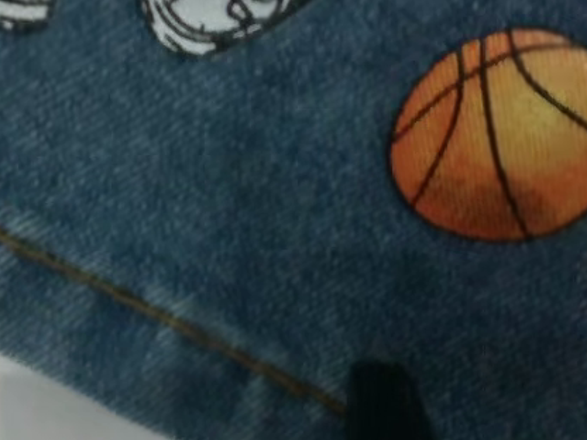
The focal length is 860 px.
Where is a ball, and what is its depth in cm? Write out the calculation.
Location: (510, 137)
Edges: (509, 30), (509, 240)
Apparent size = 240 - 30 = 210 px
True size ~ 2.7 cm
Distance = focal length * true size / apparent size = 860 * 2.7 / 210 = 11.1 cm
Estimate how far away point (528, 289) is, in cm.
11.5
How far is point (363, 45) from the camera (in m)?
0.103
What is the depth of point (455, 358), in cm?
11.8
